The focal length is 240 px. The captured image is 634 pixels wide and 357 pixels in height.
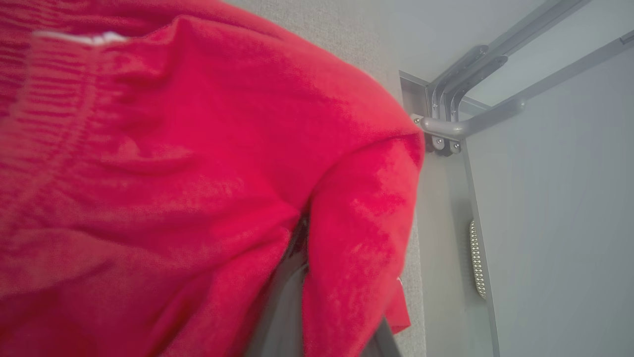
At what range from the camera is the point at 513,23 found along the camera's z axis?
1.563ft
